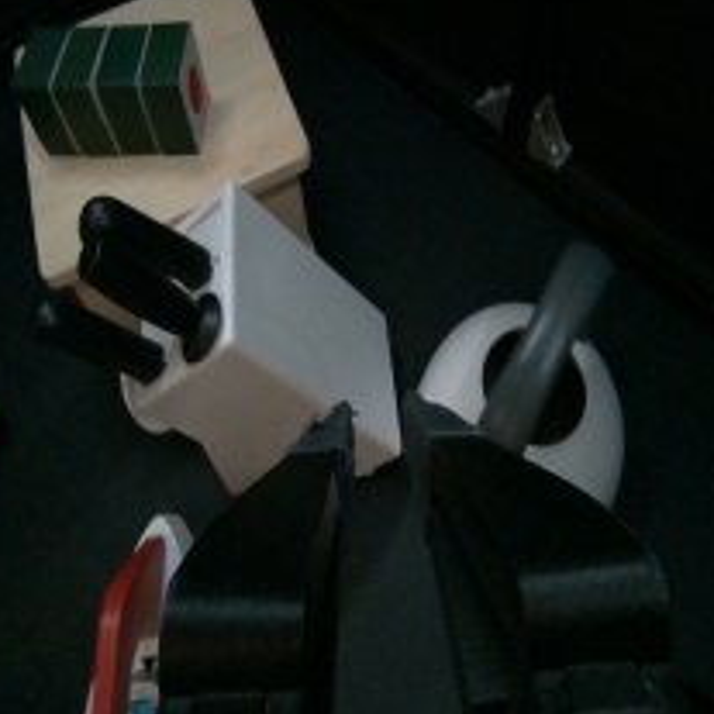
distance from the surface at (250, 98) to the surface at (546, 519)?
0.271 m

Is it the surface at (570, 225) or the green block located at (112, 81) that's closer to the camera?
The green block located at (112, 81)

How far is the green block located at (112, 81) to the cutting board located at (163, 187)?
0.045 m

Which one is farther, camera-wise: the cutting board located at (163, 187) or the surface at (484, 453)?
The cutting board located at (163, 187)

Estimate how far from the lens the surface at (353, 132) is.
0.446 m

